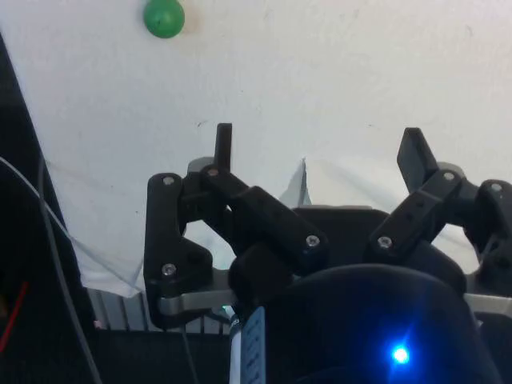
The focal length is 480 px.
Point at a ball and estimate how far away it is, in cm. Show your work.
Location: (164, 18)
Opposite edges: (143, 19), (185, 19)
Size in pixels = 185 - 143 = 42 px
Physical size ≈ 4.3 cm
Depth = focal length · physical size / size in pixels = 480 · 4.3 / 42 = 49.1 cm
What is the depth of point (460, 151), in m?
0.681
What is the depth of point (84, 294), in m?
0.956
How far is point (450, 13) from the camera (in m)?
0.540
